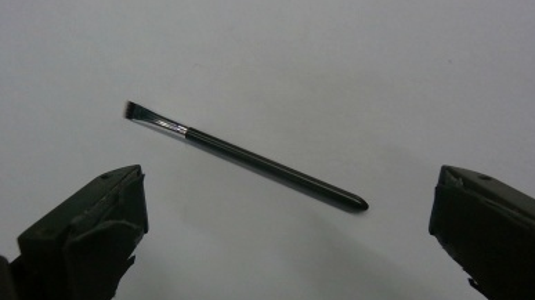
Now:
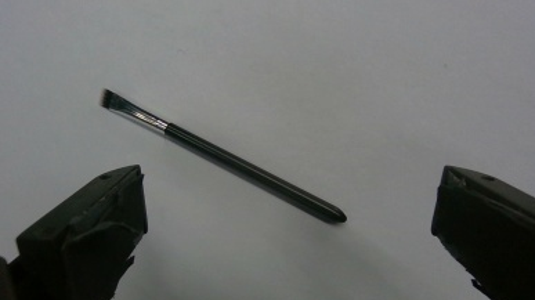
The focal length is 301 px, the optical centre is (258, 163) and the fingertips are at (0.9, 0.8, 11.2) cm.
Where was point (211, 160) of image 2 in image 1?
[231, 160]
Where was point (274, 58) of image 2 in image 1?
[285, 66]
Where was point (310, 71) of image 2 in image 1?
[320, 75]
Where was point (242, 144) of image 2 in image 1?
[260, 143]
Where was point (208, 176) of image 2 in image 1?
[228, 174]
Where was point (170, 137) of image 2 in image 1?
[191, 141]
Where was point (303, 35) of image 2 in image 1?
[311, 44]
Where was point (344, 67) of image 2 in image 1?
[353, 69]
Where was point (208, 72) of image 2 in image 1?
[223, 81]
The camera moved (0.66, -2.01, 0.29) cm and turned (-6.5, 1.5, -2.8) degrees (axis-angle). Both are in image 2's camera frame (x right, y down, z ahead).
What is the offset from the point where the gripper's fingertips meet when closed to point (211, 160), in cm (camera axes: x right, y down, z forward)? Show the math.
Match in image 1: (231, 160)
Lens distortion: small
Corrected for the turn = (231, 160) rotated by (6.5, -1.5, 2.8) degrees = (224, 124)
Shift in y = 124 - 160 = -36 px
Pixels from centre = 124 - 163 = -39 px
Depth = (focal length × move down - pixels from centre × move ahead) / shift = (301 × (-2.01) - (-39) × 0.29) / (-36) = (-605.01 - (-11.31)) / (-36) = -593.7 / (-36) = 16.5 cm
Right of the camera = (x - centre x) × depth / focal length = (211 - 258) × 16.5 / 301 = -2.6 cm
Down from the camera = (y - centre y) × depth / focal length = (160 - 163) × 16.5 / 301 = -0.2 cm
From the fingertips = (right, down, depth) - fingertips = (-2.6, -0.2, 16.5) - (0.9, 0.8, 11.2) = (-3.5, -1.0, 5.3) cm
Would the fingertips close on that exact spot? no
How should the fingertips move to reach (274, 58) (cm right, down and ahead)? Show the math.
Match in image 1: (285, 66)
Lens distortion: small
Corrected for the turn = (285, 66) rotated by (6.5, -1.5, 2.8) degrees = (284, 28)
Shift in y = 28 - 58 = -30 px
Pixels from centre = 28 - 163 = -135 px
Depth = (focal length × move down - pixels from centre × move ahead) / shift = (301 × (-2.01) - (-135) × 0.29) / (-30) = (-605.01 - (-39.15)) / (-30) = -565.86 / (-30) = 18.9 cm
Right of the camera = (x - centre x) × depth / focal length = (274 - 258) × 18.9 / 301 = 1.0 cm
Down from the camera = (y - centre y) × depth / focal length = (58 - 163) × 18.9 / 301 = -6.6 cm
From the fingertips = (right, down, depth) - fingertips = (1.0, -6.6, 18.9) - (0.9, 0.8, 11.2) = (0.1, -7.4, 7.7) cm
Would the fingertips close on that exact spot? no
